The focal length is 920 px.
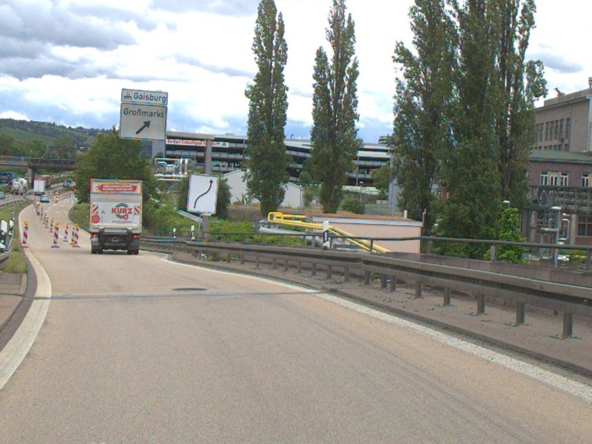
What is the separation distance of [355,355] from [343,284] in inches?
362

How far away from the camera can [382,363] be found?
966 centimetres

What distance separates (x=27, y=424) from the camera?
680 cm

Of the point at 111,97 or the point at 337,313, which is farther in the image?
the point at 111,97

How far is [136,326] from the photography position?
1287cm

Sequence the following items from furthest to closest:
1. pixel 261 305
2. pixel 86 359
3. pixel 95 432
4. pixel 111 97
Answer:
1. pixel 111 97
2. pixel 261 305
3. pixel 86 359
4. pixel 95 432

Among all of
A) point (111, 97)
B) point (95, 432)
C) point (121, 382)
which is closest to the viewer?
point (95, 432)

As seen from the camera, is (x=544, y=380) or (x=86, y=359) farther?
(x=86, y=359)

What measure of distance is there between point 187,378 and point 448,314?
19.5 ft

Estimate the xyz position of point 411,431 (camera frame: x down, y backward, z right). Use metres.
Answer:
(1.43, -6.63, 0.83)

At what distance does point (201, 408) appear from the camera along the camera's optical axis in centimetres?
738

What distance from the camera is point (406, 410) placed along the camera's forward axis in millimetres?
7349

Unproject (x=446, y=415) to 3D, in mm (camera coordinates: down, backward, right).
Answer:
(1402, -7066, 1143)

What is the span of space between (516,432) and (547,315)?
7.13 meters

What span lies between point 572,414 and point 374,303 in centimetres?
897

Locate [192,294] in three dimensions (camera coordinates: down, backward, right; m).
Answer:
(1.34, -17.81, -2.01)

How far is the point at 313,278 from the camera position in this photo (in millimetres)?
22209

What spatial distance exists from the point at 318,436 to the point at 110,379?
9.60ft

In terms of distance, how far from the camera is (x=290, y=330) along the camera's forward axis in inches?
487

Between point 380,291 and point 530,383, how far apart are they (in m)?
9.25

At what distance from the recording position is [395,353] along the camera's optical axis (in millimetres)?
10340

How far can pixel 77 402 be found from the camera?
7.62m

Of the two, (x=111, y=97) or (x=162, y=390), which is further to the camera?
(x=111, y=97)
